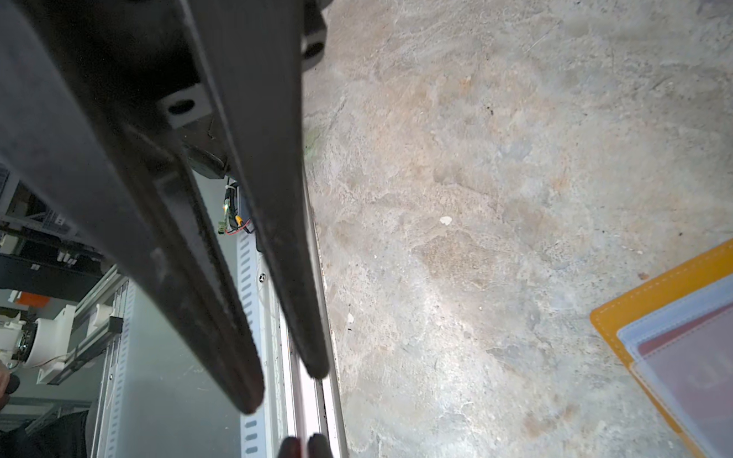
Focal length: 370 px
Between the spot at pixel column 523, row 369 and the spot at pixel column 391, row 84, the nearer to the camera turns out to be the spot at pixel column 523, row 369.
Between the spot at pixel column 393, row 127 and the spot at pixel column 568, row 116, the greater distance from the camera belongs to the spot at pixel column 393, row 127.
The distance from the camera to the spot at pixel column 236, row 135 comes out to 57 millimeters.
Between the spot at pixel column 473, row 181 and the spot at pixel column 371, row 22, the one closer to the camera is the spot at pixel column 473, row 181.
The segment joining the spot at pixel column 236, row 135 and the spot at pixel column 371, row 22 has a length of 432 millimeters.
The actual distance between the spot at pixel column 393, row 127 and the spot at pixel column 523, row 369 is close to 222 millimeters.
